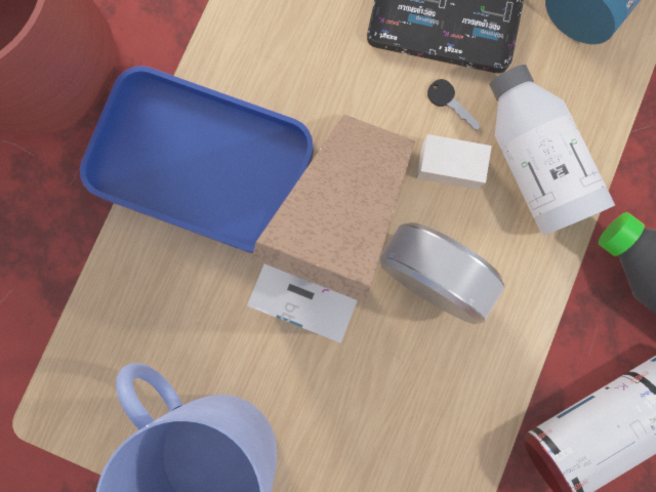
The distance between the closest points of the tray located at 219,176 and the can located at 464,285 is 7.7 centimetres.
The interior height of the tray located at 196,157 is 1.4 centimetres.
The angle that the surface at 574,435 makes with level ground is 41°.
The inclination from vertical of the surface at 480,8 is 90°.
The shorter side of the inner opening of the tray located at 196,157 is 10.0 centimetres.
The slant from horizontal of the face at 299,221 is 52°.
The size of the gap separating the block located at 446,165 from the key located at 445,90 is 1.8 centimetres.
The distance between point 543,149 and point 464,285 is 12.2 centimetres.
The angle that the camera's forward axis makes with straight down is 7°.
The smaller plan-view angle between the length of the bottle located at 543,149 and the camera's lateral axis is 67°.
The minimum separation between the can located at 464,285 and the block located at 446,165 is 4.6 centimetres.
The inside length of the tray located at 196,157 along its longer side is 15.5 centimetres.
